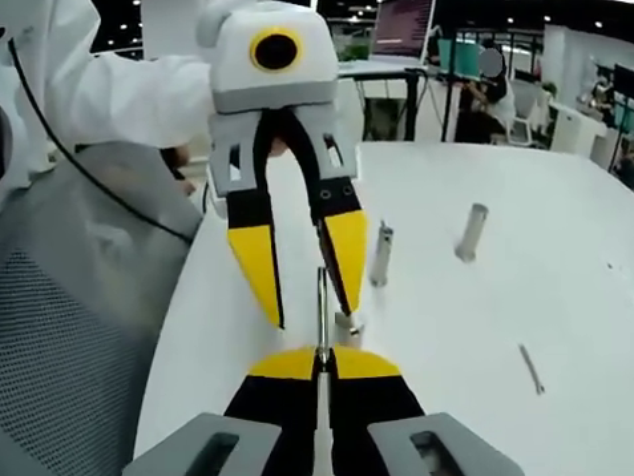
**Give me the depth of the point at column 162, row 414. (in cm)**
16.2 cm.

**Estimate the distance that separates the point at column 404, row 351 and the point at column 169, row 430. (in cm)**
19.7 cm.

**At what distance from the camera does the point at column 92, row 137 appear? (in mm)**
231 mm.

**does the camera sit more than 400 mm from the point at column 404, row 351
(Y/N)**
N.

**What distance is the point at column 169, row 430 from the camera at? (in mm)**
153 mm.

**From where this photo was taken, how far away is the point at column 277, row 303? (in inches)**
4.8 in.

